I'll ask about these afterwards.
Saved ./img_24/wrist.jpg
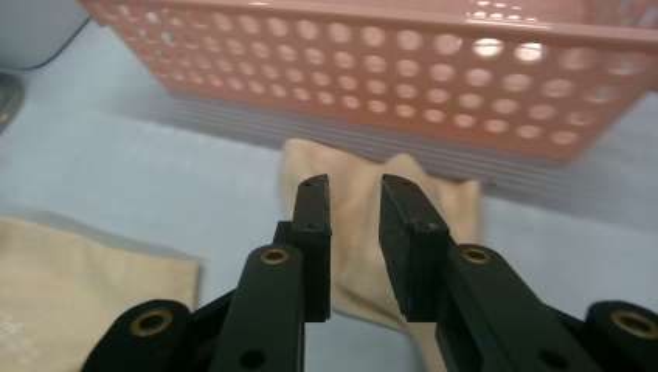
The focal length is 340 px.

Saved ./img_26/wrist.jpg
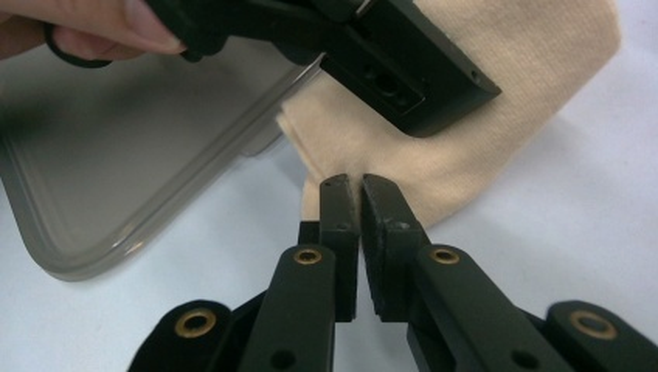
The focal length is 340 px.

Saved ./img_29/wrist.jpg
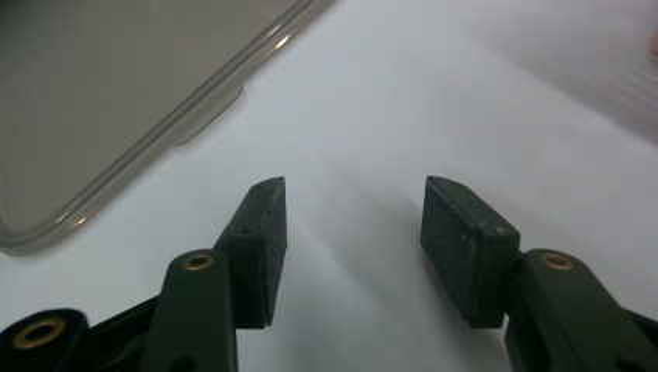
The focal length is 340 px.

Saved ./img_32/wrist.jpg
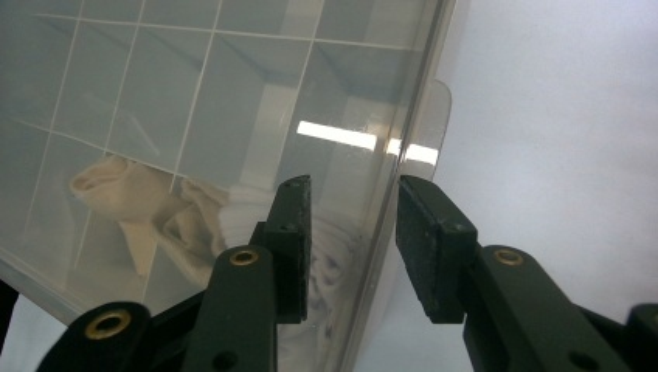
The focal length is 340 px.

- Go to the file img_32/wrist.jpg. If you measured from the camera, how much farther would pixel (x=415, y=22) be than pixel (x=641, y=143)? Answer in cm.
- ~3.8 centimeters
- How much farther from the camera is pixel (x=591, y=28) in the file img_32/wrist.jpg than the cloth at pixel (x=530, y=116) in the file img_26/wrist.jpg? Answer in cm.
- 7.0 centimeters
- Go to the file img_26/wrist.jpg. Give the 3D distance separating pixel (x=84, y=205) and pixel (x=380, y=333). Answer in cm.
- ~13.9 centimeters
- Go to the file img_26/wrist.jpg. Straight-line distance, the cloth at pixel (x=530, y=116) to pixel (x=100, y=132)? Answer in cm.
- ~18.2 centimeters
